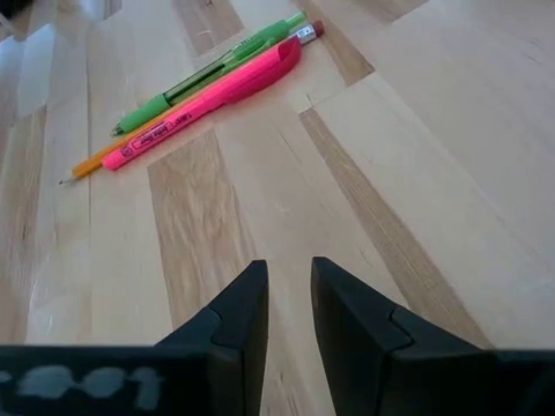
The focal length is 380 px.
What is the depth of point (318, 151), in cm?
17.4
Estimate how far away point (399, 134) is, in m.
0.161
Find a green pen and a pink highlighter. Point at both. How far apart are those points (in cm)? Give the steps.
Green pen: at (272, 34), depth: about 22.1 cm
Pink highlighter: at (274, 62), depth: about 20.4 cm
Gap across the image: about 2.4 cm
Depth gap = 22.1 - 20.4 = 1.7 cm
Distance = sqrt(gap across the image^2 + depth gap^2) = sqrt(2.4^2 + 1.7^2) = 2.9 cm
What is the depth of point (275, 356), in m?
0.136
